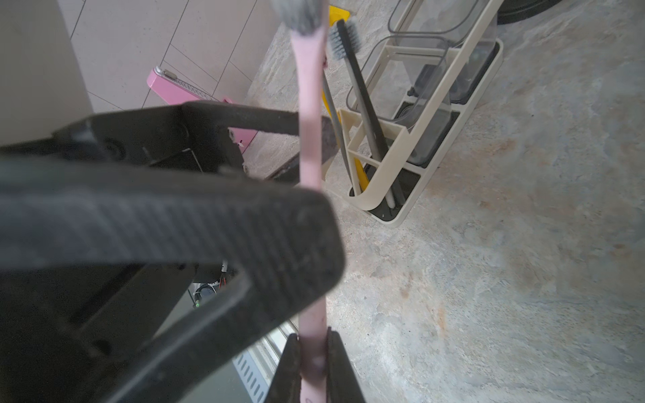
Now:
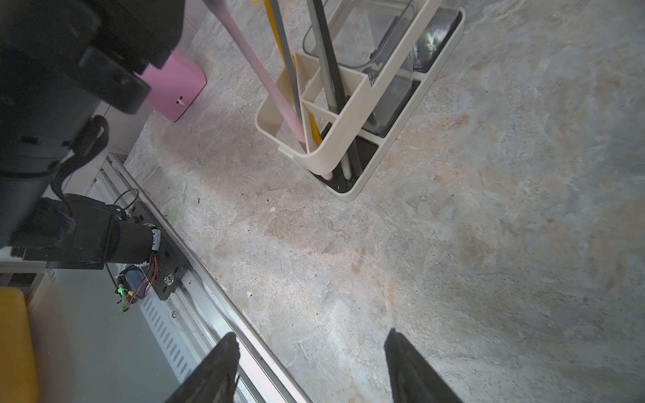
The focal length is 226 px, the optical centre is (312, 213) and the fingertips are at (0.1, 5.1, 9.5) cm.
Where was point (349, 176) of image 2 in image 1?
[393, 205]
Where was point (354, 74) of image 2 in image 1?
[393, 125]
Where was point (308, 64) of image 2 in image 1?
[351, 117]
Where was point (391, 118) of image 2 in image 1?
[432, 148]
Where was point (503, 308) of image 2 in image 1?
[567, 339]
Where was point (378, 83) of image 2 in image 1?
[416, 129]
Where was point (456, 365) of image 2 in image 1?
[517, 395]
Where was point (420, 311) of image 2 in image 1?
[474, 337]
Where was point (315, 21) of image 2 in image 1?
[355, 84]
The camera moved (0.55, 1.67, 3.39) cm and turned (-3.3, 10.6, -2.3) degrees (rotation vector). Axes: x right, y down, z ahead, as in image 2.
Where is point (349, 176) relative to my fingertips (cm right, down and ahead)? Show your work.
Same point in image 1: (393, 205)
Lens distortion: small, but non-square pixels can throw off triangulation
Estimated depth ≈ 26.1 cm
Right of the camera ≈ 4.3 cm
Down from the camera ≈ -3.9 cm
Offset = (right, down, depth) − fingertips = (4.3, -3.9, 26.1) − (0.1, 5.1, 9.5) = (4.2, -9.0, 16.6) cm
Would closing now pinch that exact spot? no
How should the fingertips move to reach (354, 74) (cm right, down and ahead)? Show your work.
Same point in image 1: (393, 125)
Lens distortion: small
Without the rotation = (393, 125) rotated by (3.3, -10.6, 2.3) degrees = (353, 117)
Disparity in y = 117 − 74 = 43 px
Pixels from centre = 117 − 213 = -96 px
Depth = (focal length × move down − pixels from centre × move ahead) / disparity = (226 × 1.67 − (-96) × 3.39) / 43 = (377.42 − (-325.44)) / 43 = 702.86 / 43 = 16.3 cm
Right of the camera ≈ 3.0 cm
Down from the camera ≈ -9.4 cm
Offset = (right, down, depth) − fingertips = (3.0, -9.4, 16.3) − (0.1, 5.1, 9.5) = (2.9, -14.5, 6.8) cm
Would closing now pinch that exact spot? no
